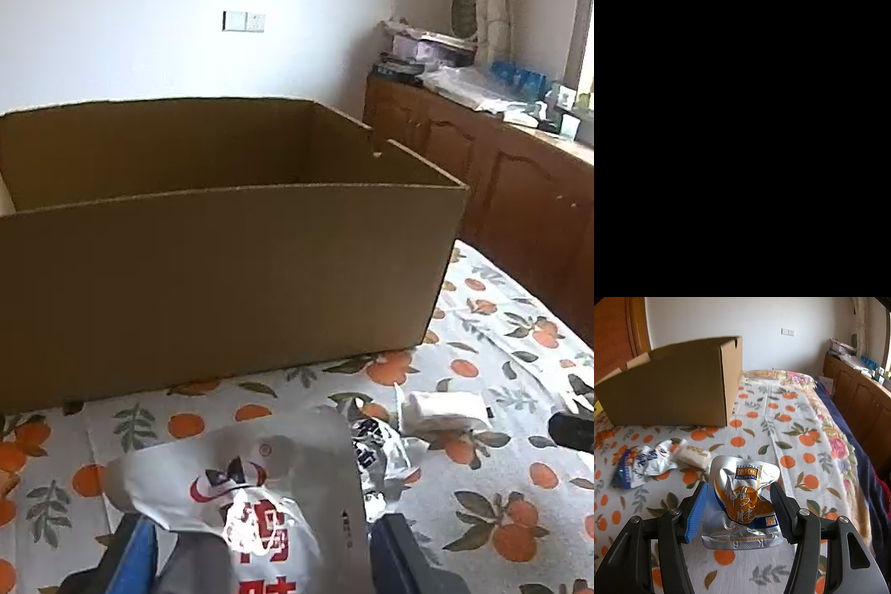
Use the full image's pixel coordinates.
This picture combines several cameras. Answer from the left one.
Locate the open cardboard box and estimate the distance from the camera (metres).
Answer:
(186, 265), 0.251 metres

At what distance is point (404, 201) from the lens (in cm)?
28.3

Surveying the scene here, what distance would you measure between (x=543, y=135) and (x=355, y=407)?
5.028 ft

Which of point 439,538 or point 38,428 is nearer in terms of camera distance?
point 439,538

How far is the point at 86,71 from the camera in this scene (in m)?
1.693

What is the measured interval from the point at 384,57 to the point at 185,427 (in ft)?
7.252

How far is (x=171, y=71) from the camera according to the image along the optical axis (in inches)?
72.48

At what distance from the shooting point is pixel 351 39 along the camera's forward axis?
206.3cm

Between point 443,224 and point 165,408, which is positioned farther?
point 443,224

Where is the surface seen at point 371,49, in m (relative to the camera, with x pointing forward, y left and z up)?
(2.120, -0.338, 1.114)

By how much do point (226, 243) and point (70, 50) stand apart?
181.3 cm

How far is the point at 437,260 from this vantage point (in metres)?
0.319

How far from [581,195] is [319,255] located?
4.441 ft

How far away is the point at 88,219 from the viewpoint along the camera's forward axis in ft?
0.709

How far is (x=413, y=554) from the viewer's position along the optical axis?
91mm

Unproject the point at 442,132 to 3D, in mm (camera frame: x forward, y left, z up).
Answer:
(1838, -540, 631)

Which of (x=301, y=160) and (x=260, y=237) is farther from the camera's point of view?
(x=301, y=160)

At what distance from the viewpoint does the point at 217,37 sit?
1844mm
